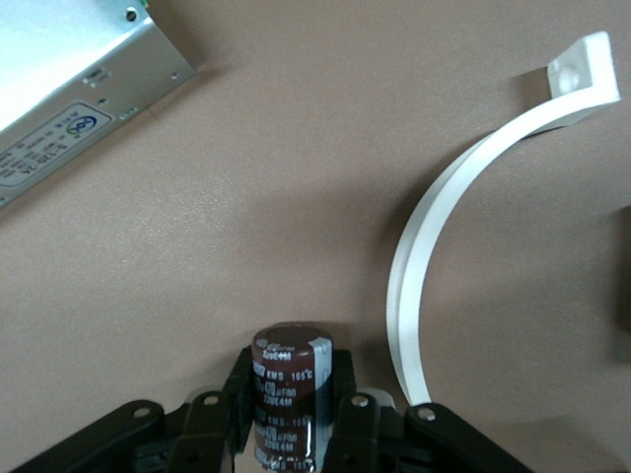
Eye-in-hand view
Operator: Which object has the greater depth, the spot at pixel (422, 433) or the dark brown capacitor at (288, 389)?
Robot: The dark brown capacitor at (288, 389).
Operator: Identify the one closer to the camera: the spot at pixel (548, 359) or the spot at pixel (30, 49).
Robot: The spot at pixel (30, 49).
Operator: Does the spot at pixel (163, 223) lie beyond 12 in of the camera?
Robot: Nope.
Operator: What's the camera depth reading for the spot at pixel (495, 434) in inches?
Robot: About 6.3 in.
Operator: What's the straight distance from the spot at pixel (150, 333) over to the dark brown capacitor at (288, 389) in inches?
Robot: About 2.7 in.
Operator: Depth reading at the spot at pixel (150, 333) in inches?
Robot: About 6.3 in.
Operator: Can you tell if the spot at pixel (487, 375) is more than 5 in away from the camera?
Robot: Yep.
